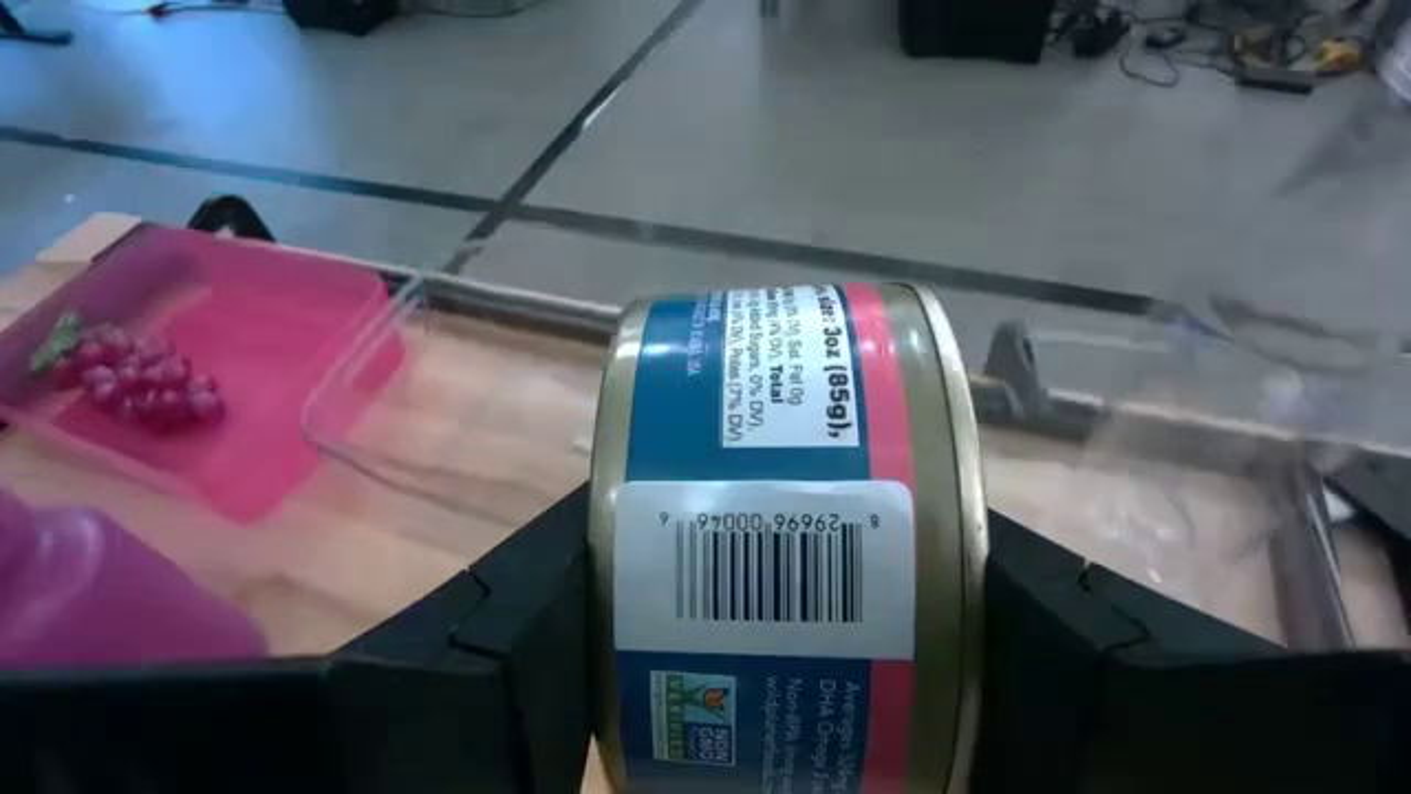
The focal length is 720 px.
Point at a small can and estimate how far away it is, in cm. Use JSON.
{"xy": [785, 526], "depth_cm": 7.9}
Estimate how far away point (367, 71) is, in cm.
294.4
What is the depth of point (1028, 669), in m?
0.074
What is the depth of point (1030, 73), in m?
2.441
